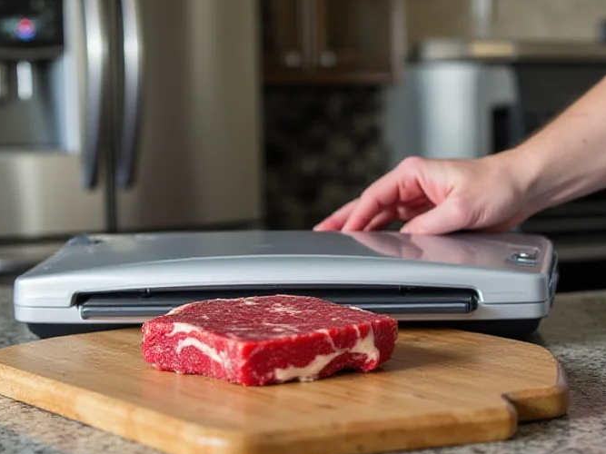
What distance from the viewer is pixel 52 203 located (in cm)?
272

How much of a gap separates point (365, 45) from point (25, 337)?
2.56 m

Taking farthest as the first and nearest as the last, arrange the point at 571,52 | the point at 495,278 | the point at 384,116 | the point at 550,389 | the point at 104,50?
the point at 384,116
the point at 571,52
the point at 104,50
the point at 495,278
the point at 550,389

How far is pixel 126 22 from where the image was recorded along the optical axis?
270cm

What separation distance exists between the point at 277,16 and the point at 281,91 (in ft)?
1.29

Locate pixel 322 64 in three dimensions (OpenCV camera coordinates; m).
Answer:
(0.06, -0.51, 3.39)

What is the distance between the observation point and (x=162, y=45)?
9.23 ft

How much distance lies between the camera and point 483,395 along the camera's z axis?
676 mm

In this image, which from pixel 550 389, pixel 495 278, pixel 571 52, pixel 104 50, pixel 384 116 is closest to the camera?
pixel 550 389

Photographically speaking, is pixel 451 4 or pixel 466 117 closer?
pixel 466 117

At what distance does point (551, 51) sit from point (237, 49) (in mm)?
918

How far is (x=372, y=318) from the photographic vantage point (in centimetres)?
76

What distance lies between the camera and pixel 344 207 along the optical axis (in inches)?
51.3

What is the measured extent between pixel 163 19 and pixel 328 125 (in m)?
1.06

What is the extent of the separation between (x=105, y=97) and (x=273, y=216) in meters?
1.03

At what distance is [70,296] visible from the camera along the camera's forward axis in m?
0.95

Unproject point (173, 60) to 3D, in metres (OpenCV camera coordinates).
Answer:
(-0.34, -0.44, 2.83)

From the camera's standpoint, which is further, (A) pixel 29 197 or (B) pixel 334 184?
(B) pixel 334 184

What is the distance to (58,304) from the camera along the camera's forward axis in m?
0.95

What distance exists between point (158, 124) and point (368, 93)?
3.73 feet

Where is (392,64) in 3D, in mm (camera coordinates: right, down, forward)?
(290, -529, 3514)

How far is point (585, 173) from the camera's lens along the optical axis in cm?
123

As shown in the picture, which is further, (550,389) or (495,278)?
(495,278)
